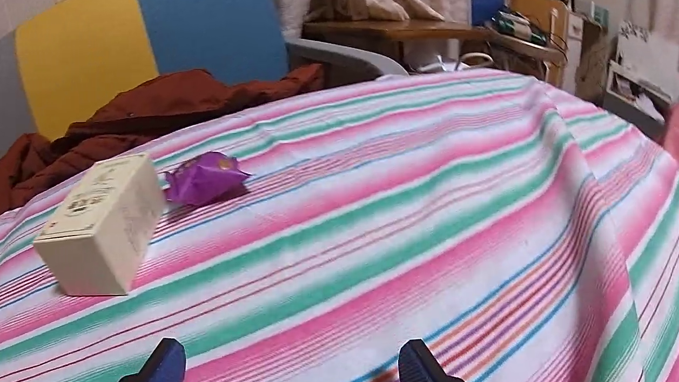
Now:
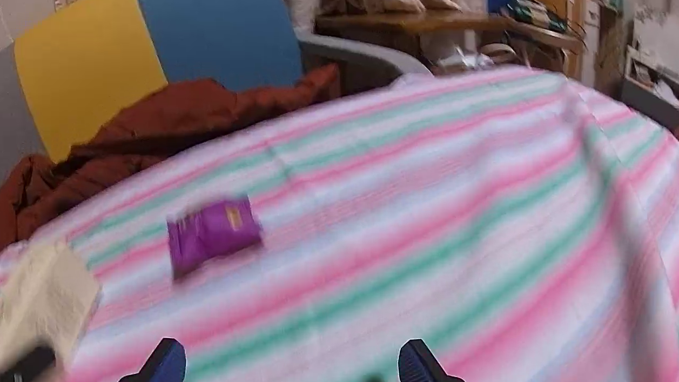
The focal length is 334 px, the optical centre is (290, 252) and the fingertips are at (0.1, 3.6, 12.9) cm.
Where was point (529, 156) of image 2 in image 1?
[488, 134]
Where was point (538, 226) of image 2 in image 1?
[491, 183]
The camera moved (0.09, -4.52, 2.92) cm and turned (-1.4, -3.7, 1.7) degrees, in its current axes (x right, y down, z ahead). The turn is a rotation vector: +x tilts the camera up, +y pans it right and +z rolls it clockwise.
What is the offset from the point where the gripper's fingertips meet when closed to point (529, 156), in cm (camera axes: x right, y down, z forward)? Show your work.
Same point in image 1: (488, 134)
Lens distortion: too large to triangulate
Depth by eye ~ 22.6 cm
Right of the camera ~ 20.8 cm
Down from the camera ~ -8.3 cm
From the fingertips = (right, down, depth) - fingertips = (20.8, -8.3, 22.6) - (0.1, 3.6, 12.9) = (20.7, -11.9, 9.7) cm
If I closed now, would that point be between the fingertips? no
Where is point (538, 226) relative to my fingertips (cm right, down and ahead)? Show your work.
Same point in image 1: (491, 183)
Lens distortion: too large to triangulate
Depth by eye ~ 17.5 cm
Right of the camera ~ 16.4 cm
Down from the camera ~ -1.7 cm
From the fingertips = (right, down, depth) - fingertips = (16.4, -1.7, 17.5) - (0.1, 3.6, 12.9) = (16.3, -5.3, 4.6) cm
If I closed now, would that point be between the fingertips? no
